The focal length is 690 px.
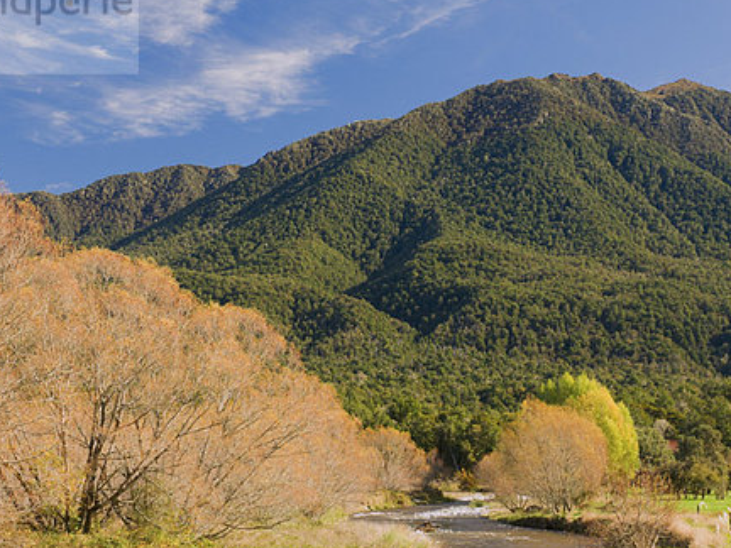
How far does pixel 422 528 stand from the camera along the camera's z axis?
5972 cm

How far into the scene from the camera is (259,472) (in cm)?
3574

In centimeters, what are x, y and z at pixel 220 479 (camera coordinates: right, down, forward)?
(-715, 1019, 3408)

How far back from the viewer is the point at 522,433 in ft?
227

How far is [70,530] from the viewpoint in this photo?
96.6 feet

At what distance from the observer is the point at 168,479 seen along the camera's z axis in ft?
106

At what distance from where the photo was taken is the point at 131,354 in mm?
29840

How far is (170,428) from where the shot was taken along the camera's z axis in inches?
1257

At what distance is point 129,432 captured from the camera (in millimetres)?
31408

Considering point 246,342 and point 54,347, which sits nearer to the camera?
point 54,347

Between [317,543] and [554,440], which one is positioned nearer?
[317,543]

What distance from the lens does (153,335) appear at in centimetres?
3269

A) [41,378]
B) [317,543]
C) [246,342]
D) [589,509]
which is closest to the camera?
[41,378]

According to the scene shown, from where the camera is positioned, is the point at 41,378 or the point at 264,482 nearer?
the point at 41,378

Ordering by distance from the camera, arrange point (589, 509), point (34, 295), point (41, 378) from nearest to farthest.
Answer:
point (41, 378) → point (34, 295) → point (589, 509)

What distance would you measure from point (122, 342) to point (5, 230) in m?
8.11

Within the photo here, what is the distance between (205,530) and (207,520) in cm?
60

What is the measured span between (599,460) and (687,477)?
1131cm

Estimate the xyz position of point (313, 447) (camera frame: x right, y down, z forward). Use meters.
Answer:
(-3.85, 13.00, 51.33)

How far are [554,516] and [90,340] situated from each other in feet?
157

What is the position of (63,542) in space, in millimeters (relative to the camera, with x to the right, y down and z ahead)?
(-12041, 10718, 27674)

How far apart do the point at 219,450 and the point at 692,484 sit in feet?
182

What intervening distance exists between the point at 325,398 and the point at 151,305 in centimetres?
1787
